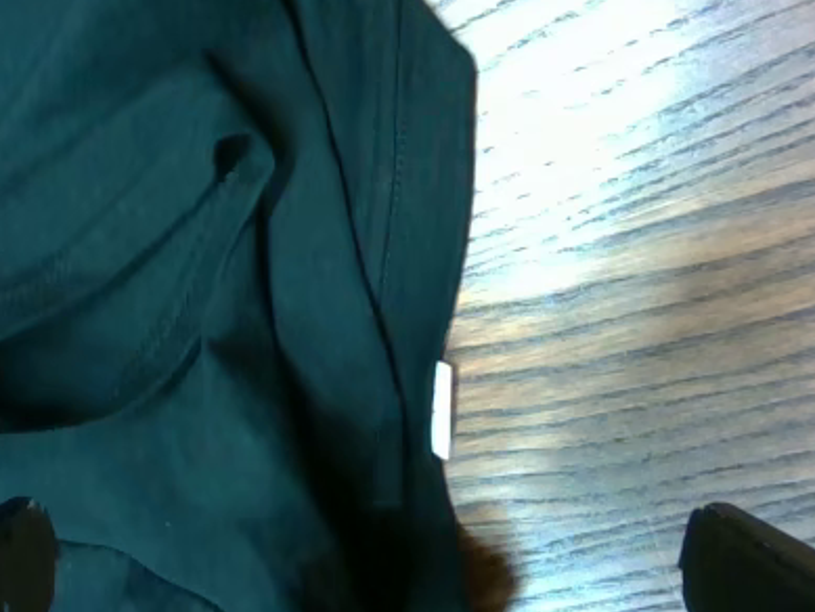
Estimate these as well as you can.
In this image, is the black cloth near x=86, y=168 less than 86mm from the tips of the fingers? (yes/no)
No
